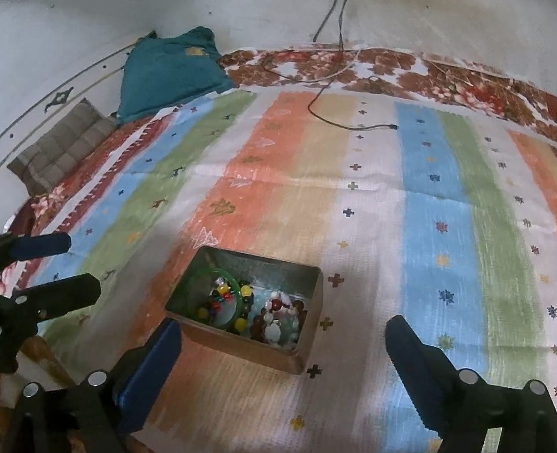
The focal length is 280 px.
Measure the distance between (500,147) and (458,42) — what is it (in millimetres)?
539

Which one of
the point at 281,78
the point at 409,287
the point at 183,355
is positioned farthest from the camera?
the point at 281,78

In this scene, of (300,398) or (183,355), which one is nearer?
(300,398)

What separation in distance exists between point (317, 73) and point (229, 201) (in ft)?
2.029

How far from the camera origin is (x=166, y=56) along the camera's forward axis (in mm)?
865

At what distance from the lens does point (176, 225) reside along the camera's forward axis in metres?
0.411

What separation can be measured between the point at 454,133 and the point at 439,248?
370mm

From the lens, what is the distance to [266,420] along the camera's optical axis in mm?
210

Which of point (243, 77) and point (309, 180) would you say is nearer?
point (309, 180)

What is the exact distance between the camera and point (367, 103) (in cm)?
63.1

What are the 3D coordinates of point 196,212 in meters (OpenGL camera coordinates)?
(-0.130, 0.024, -0.425)

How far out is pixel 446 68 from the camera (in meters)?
0.707

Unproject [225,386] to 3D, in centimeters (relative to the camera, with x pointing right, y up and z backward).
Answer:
(-5.5, -16.0, -24.0)

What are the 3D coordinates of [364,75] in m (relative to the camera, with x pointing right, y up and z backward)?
(0.269, 0.489, -0.756)

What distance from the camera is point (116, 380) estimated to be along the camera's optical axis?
6.7cm

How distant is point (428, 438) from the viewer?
0.172 metres

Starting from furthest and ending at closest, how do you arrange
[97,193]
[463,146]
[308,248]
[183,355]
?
1. [97,193]
2. [463,146]
3. [308,248]
4. [183,355]

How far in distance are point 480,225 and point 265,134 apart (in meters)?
0.451

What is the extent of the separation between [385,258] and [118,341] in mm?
355

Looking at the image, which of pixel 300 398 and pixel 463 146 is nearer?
pixel 300 398

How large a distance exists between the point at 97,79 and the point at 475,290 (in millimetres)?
1314

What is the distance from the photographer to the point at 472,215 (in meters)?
0.352

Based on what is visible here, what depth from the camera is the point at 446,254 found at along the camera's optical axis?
317 mm
